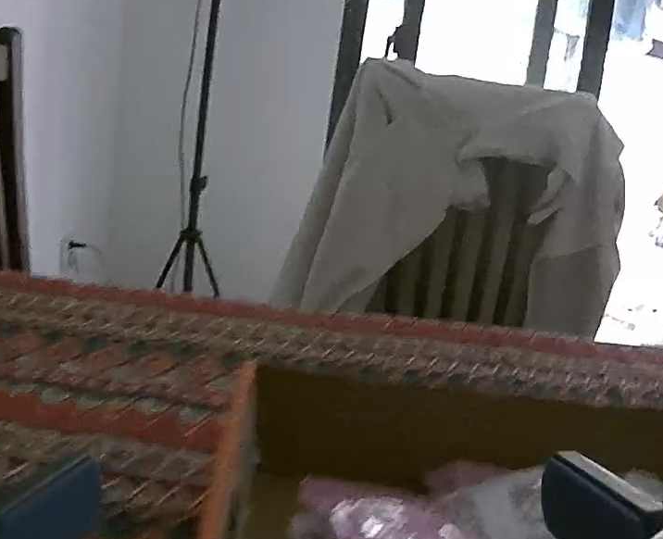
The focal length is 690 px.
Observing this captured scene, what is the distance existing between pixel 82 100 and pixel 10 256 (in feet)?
1.834

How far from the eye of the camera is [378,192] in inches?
45.66

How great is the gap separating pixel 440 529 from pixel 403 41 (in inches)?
70.43

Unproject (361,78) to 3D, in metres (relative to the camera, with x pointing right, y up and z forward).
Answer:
(0.051, 0.323, 1.141)

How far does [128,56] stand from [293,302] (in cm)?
93.6

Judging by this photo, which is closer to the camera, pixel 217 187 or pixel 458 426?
pixel 458 426

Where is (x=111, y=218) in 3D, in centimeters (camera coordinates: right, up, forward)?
(-60.4, 14.4, 184.0)

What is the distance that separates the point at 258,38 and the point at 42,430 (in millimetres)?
1543

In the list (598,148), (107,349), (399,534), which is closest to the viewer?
(399,534)

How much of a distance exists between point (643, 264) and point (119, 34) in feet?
9.750

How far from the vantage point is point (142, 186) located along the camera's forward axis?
1.829 m

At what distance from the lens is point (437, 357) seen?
0.577 m

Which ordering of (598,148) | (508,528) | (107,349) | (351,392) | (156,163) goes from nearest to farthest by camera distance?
(508,528)
(351,392)
(107,349)
(598,148)
(156,163)

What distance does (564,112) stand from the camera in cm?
112.0

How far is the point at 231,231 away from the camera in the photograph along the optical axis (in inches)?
73.28

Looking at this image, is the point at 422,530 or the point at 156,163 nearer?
the point at 422,530

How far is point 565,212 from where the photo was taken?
3.735ft

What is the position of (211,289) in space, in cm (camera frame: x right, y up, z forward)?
(-32.3, -5.3, 185.0)

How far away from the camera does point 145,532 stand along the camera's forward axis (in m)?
0.325

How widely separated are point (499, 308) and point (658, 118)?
2875mm

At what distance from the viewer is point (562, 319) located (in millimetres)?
1186

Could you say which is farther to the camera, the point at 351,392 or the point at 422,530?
the point at 351,392

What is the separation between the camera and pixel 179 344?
0.537m
